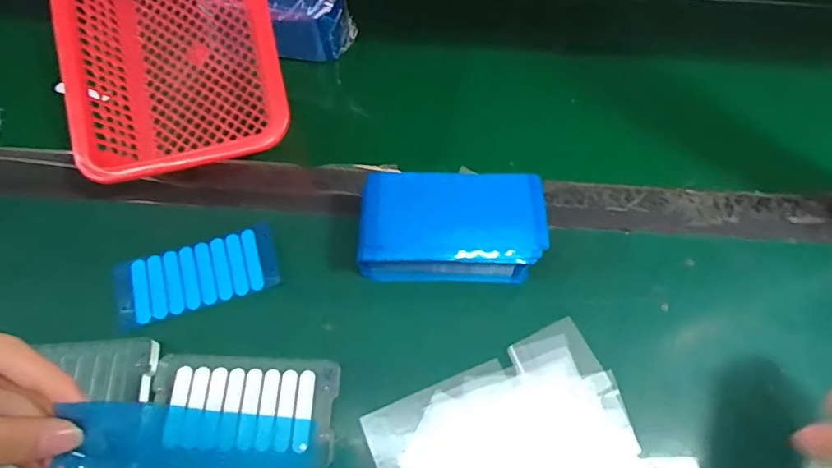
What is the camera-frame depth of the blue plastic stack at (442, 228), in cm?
37.6
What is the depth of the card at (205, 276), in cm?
39.5
